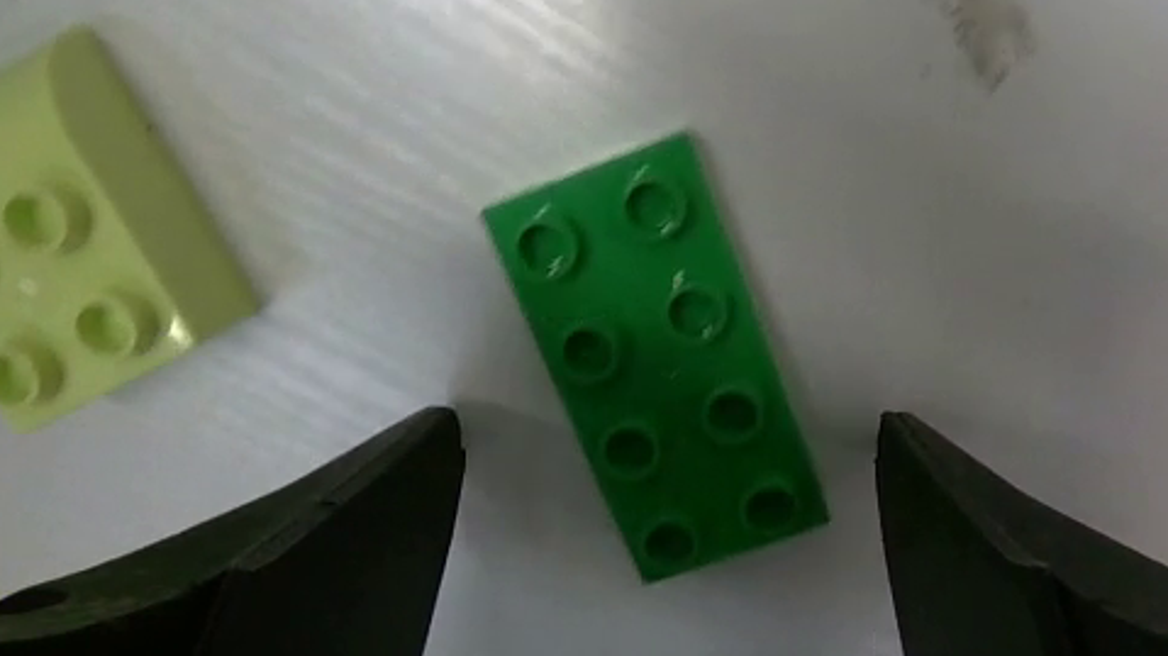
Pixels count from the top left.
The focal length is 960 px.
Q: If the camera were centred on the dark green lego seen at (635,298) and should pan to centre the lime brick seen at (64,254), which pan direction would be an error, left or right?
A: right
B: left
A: A: right
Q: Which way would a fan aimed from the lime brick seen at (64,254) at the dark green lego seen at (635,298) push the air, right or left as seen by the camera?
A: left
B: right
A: B: right
